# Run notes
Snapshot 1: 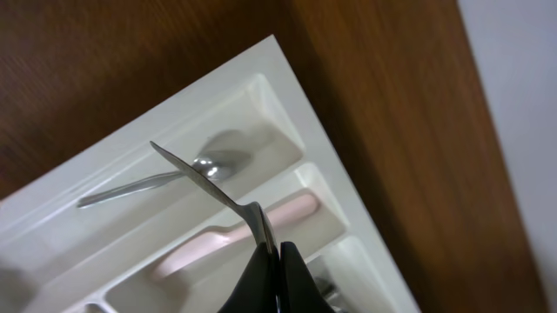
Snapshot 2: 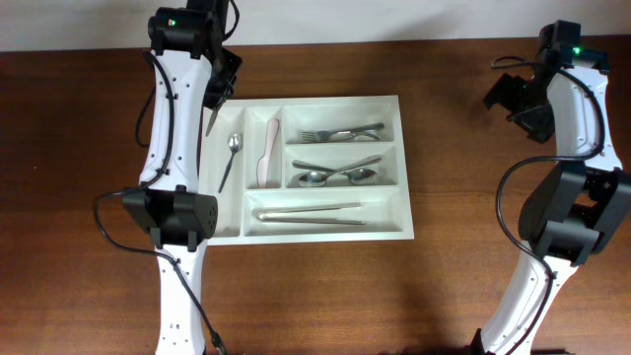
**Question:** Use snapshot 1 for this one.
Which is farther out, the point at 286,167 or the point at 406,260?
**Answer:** point at 406,260

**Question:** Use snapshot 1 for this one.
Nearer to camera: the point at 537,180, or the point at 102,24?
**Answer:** point at 102,24

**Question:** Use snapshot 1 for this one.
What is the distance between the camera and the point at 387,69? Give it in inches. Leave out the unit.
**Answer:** 10.8

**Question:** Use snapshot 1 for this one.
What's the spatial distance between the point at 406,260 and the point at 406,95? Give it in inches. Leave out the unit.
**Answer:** 7.7

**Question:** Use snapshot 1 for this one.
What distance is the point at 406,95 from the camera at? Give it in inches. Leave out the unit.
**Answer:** 11.3

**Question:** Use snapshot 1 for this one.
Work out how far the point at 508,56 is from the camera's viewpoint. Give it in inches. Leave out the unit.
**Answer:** 10.7

